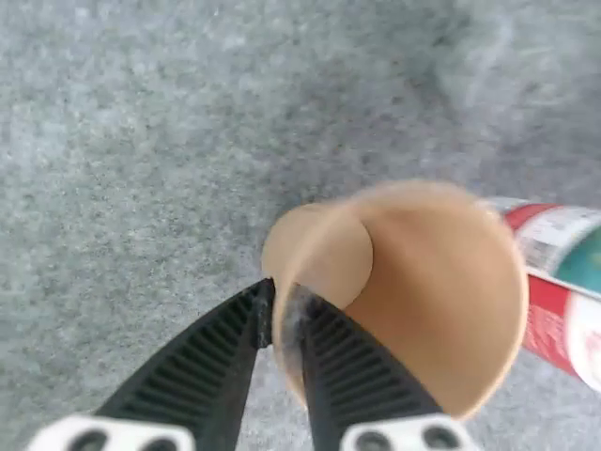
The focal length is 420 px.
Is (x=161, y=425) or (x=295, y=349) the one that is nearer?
(x=161, y=425)

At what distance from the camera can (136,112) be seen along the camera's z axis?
0.600ft

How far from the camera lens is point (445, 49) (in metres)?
0.213

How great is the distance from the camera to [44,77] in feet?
0.565

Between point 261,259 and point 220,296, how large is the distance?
27mm

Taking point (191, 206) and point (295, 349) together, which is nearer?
point (295, 349)

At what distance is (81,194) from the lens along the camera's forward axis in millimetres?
182

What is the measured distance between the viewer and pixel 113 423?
0.239ft

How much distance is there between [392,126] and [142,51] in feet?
0.392

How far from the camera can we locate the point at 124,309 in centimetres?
19.3

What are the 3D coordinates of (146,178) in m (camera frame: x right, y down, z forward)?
(-0.072, -0.021, 0.187)

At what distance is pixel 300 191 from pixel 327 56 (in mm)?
64

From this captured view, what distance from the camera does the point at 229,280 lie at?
20.3 centimetres

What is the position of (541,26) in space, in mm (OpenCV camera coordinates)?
(122, -105, 223)

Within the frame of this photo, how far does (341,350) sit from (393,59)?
6.18 inches

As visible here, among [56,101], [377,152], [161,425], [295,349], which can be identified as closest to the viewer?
[161,425]

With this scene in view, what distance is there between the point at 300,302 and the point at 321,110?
111mm

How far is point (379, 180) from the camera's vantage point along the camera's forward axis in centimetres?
21.4

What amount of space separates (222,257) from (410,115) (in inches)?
4.63

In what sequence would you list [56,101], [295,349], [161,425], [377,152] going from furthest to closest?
[377,152] > [56,101] > [295,349] > [161,425]

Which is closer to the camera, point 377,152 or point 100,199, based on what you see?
point 100,199

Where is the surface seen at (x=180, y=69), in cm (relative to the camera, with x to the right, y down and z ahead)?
(-5.6, -6.8, 18.5)

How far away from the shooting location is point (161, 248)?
0.193 m
